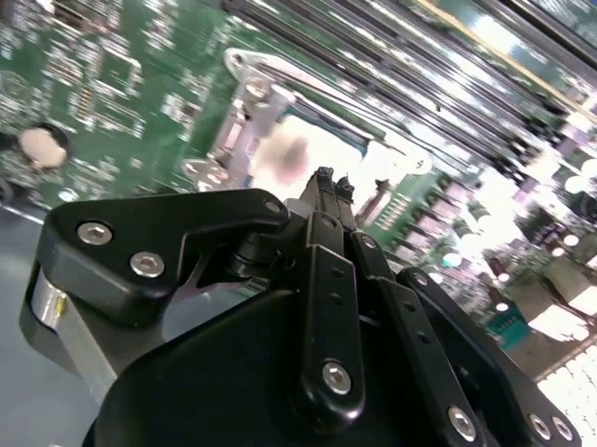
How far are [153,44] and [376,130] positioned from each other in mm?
102

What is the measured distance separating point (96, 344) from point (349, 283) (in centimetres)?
5.5

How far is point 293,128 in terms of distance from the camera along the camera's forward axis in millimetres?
161

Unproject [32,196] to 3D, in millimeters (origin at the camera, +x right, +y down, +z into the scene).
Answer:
(-140, -14, 194)

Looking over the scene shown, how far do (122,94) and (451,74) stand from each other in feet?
0.467

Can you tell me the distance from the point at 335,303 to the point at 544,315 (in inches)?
6.11

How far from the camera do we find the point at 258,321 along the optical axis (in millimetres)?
76

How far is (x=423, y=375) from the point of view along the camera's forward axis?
0.232 feet

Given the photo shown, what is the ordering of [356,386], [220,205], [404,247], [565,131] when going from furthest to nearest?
[404,247]
[565,131]
[220,205]
[356,386]

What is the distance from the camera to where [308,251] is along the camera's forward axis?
0.099 meters

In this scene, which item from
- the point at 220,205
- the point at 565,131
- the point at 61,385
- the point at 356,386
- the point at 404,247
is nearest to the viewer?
the point at 356,386

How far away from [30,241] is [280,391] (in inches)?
6.98

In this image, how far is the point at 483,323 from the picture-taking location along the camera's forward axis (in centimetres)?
22.6

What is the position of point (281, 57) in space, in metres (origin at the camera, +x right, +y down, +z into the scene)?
(-0.006, -0.068, 0.152)

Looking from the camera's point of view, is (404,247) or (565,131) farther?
(404,247)

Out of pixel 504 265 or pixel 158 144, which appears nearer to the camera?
pixel 158 144

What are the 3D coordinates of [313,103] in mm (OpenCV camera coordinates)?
(7, -50, 158)

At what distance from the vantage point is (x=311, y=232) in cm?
11.1

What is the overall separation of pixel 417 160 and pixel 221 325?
133mm

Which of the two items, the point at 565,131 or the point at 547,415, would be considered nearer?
the point at 547,415

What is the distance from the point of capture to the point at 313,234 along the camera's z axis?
109 mm

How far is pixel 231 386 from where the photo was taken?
6.1cm

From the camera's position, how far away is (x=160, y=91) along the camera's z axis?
16.3 cm
